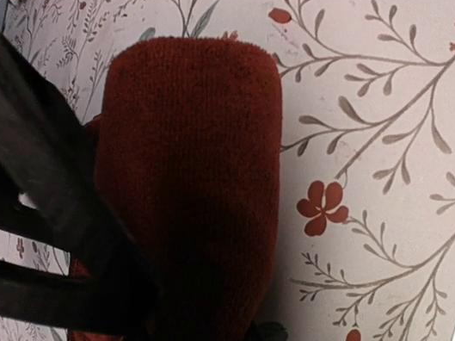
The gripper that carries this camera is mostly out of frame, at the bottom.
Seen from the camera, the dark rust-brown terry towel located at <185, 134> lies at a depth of 64 mm.
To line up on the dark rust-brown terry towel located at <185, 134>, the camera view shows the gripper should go up.
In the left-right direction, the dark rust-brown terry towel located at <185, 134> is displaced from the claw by 2 mm left.
